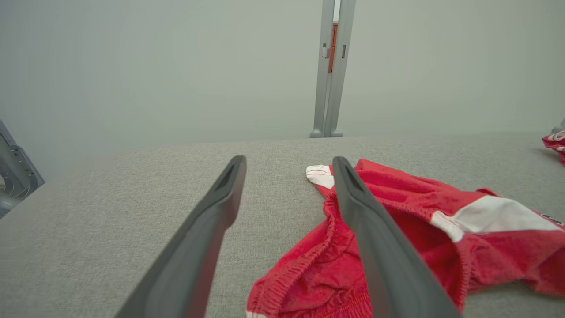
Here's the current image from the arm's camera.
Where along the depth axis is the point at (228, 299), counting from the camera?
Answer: The point at (228, 299) sits about 16.4cm away.
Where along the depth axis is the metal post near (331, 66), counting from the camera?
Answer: The metal post near (331, 66) sits about 61.9cm away.
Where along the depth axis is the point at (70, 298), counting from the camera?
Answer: The point at (70, 298) sits about 16.3cm away.
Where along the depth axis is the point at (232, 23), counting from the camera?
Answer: The point at (232, 23) sits about 54.3cm away.
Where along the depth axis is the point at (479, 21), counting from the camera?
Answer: The point at (479, 21) sits about 56.9cm away.
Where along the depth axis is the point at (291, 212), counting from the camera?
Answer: The point at (291, 212) sits about 23.7cm away.
